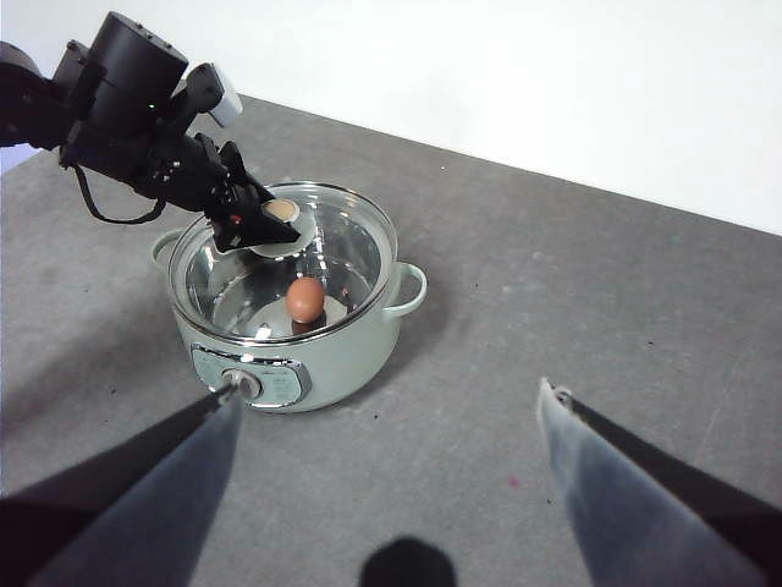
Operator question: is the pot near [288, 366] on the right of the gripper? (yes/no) No
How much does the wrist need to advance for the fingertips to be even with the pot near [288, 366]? Approx. 0.338 metres
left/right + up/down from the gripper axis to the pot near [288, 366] Left by 0.103 metres and down by 0.178 metres
